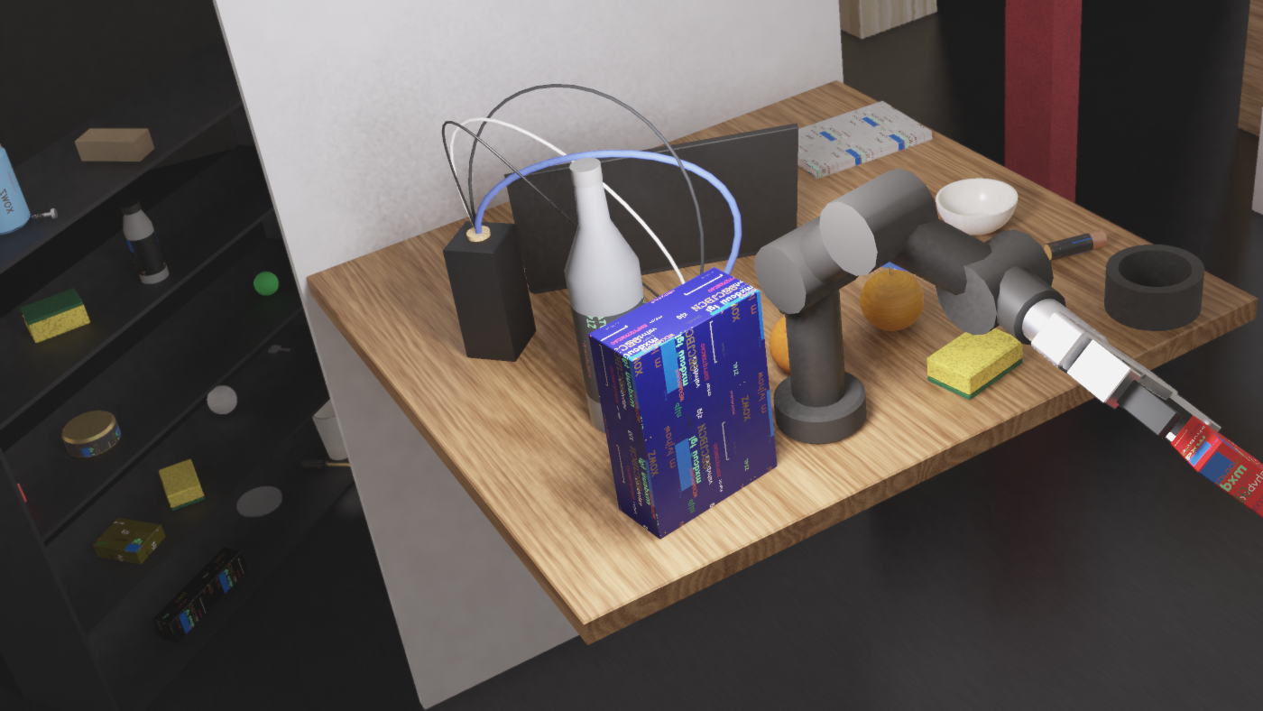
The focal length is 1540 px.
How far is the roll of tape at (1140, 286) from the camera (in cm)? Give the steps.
Actual size ~ 9.8 cm
Opposite edges: (1105, 285), (1202, 290)
Size in pixels = sqrt((1202 - 1105)**2 + (290 - 285)**2) = 97 px
Depth = focal length * actual size / size in pixels = 1540 * 9.8 / 97 = 155.6 cm
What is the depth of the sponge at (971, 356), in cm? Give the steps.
Actual size ~ 6.3 cm
Opposite edges: (958, 337), (991, 385)
Size in pixels = sqrt((991 - 958)**2 + (385 - 337)**2) = 58 px
Depth = focal length * actual size / size in pixels = 1540 * 6.3 / 58 = 167.3 cm
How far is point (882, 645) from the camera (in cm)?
242.6
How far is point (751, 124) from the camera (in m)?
2.195
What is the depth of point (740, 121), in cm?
221.0
